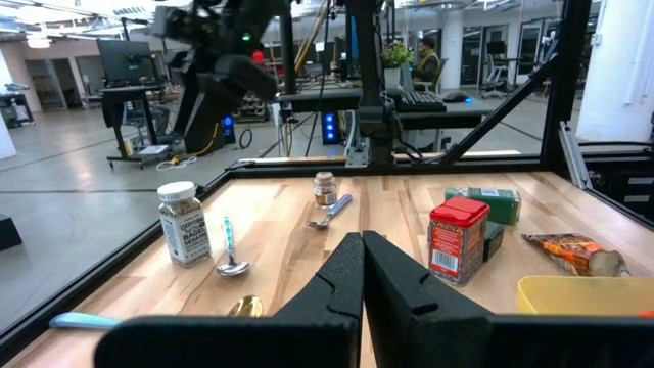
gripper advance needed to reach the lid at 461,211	23.8 cm
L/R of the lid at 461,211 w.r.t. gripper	Right
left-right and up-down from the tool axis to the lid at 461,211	Right: 13.4 cm, then down: 9.4 cm
